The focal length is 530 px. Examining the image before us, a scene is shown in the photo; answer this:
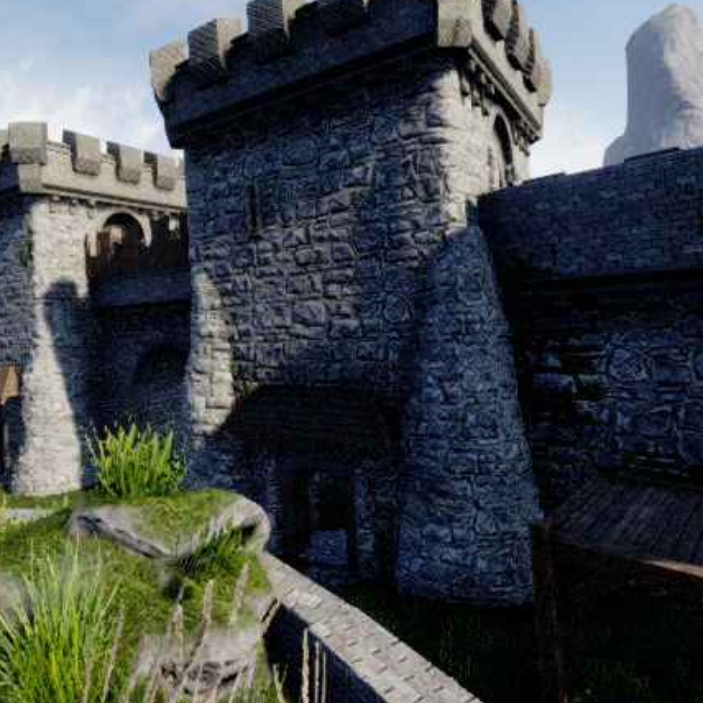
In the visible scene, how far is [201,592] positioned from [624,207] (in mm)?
12235

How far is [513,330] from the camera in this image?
49.5 feet

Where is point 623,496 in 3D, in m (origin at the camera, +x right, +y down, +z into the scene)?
(5.30, 2.79, 11.42)

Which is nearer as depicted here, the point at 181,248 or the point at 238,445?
the point at 238,445

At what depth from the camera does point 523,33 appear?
16421 millimetres

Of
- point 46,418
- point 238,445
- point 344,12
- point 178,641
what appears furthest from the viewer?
point 46,418

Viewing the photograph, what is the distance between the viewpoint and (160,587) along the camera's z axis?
15.3 feet

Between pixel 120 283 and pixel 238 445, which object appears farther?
pixel 120 283

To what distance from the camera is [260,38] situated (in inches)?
574

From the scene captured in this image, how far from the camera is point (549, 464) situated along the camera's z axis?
49.1ft

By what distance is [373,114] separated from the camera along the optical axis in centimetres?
1419

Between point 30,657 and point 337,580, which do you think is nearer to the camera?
point 30,657

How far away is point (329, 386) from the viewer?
616 inches

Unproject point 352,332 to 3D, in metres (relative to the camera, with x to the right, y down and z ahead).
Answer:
(-0.02, -0.59, 15.27)

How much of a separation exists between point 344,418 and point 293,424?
5.44 ft

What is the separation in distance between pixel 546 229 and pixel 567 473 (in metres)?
6.34

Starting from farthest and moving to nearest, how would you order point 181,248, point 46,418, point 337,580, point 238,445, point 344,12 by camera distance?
point 46,418 → point 181,248 → point 238,445 → point 337,580 → point 344,12

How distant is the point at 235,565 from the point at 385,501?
10.8 m

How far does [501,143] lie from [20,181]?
20824 millimetres

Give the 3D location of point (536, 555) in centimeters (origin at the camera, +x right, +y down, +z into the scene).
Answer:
(304, 337, 967)

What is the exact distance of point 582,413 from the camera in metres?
14.3

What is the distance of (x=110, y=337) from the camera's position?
25.7m

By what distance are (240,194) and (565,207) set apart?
31.8ft
